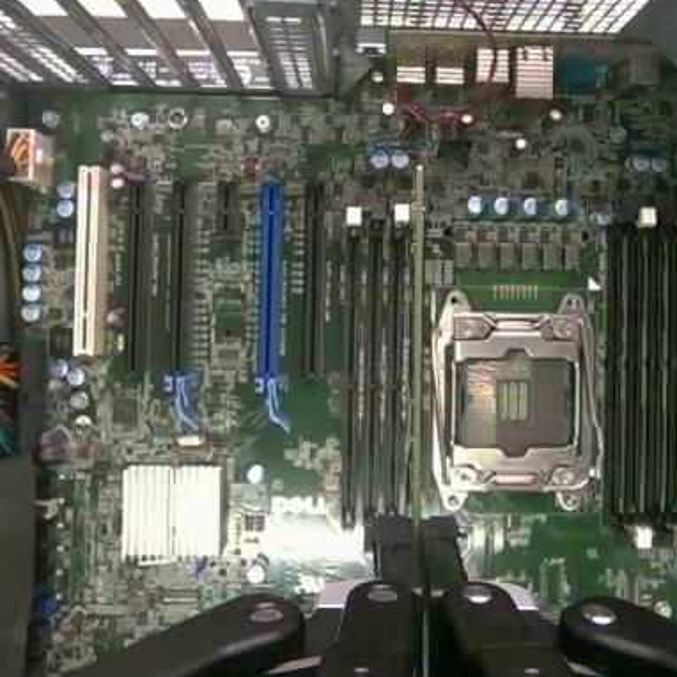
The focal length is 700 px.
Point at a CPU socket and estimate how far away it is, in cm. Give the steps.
Position in the image: (514, 394)
Edges: (517, 314), (517, 491)
Size in pixels = 491 - 314 = 177 px
True size ~ 8.3 cm
Depth = focal length * true size / size in pixels = 700 * 8.3 / 177 = 32.8 cm
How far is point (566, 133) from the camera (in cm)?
33.6
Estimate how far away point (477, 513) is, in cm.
32.9
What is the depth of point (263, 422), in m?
0.326
